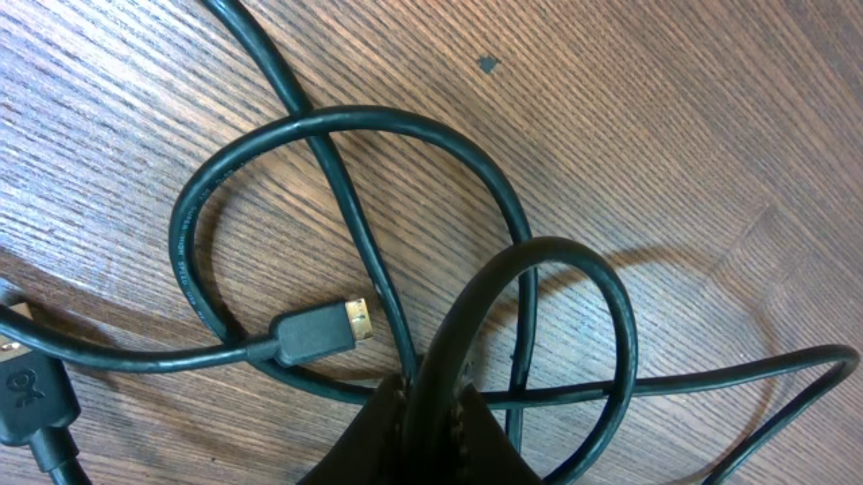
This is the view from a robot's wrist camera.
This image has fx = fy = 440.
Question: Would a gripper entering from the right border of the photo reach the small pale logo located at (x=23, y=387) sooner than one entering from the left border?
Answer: no

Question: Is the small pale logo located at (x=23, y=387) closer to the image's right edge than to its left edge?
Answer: no

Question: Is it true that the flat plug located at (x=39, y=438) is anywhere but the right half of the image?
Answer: yes

